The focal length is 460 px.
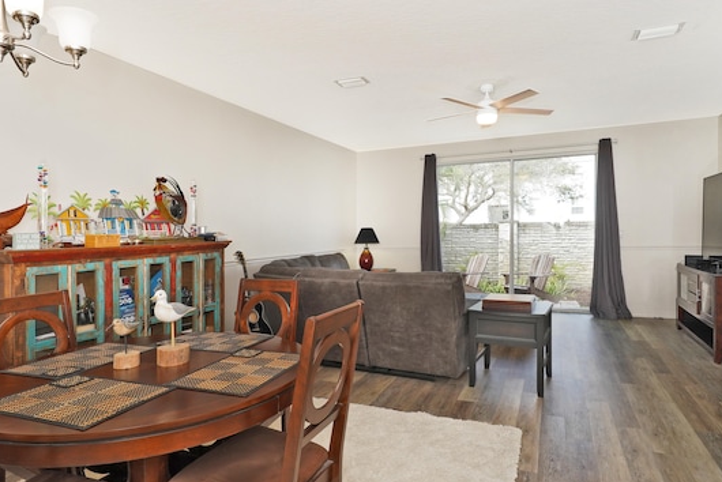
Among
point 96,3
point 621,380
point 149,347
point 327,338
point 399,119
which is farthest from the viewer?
point 399,119

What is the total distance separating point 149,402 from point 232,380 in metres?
0.26

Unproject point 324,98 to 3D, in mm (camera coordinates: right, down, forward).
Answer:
(-376, -1472, 4717)

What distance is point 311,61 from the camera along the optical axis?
12.1ft

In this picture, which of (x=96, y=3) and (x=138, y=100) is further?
(x=138, y=100)

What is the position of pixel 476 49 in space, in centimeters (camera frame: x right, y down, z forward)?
(87, -144, 347)

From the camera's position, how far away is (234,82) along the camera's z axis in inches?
164

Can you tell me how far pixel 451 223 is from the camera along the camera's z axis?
7.42 metres

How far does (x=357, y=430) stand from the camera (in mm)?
2751

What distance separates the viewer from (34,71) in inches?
118

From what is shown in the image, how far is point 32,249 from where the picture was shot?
244cm

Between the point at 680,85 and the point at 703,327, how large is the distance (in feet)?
8.34

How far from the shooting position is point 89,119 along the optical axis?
3360 millimetres

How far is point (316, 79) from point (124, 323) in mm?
3078

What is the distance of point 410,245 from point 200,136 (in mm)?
4134

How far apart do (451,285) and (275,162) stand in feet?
9.84

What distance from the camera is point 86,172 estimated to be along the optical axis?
10.9 ft

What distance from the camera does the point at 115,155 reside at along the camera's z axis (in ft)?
11.7

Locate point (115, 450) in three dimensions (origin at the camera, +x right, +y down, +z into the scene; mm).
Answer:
(-594, 504, 1095)

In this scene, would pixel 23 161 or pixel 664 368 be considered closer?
pixel 23 161

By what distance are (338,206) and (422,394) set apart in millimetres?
4307

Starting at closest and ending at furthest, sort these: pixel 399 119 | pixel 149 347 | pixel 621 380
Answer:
pixel 149 347, pixel 621 380, pixel 399 119

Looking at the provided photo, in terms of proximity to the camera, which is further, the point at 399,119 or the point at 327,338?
the point at 399,119
